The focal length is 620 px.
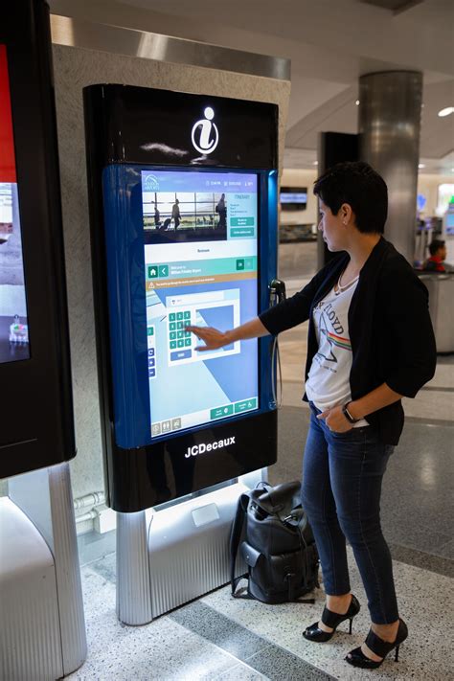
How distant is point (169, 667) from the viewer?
83.7 inches

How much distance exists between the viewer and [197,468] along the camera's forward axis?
2.33 meters

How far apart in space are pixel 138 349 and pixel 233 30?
369cm

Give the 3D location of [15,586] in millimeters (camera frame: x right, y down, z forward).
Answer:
(-658, 767, 1944)

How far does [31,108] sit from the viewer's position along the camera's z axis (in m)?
1.68

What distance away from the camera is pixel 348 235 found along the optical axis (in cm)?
191

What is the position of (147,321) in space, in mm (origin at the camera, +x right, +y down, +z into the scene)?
(-271, -65, 2113)

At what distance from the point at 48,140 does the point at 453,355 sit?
6589 millimetres

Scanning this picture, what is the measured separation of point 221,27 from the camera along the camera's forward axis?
15.6 ft

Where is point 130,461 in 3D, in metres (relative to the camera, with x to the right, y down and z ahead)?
(-0.33, 0.41, 2.14)

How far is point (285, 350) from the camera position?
7.66 meters

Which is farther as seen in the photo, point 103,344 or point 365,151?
point 365,151

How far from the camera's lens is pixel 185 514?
2.51 meters

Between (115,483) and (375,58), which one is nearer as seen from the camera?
(115,483)

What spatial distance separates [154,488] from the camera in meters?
2.21

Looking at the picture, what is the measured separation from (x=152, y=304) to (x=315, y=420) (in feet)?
2.25

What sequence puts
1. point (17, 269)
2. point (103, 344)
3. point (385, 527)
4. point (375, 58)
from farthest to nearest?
point (375, 58) → point (385, 527) → point (103, 344) → point (17, 269)

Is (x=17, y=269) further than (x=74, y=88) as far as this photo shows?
No

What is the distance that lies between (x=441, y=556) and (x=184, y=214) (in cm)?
195

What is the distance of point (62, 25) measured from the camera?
2127 mm

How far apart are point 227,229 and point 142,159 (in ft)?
1.56

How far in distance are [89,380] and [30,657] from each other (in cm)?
100

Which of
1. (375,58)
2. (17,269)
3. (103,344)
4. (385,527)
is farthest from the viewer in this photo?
(375,58)
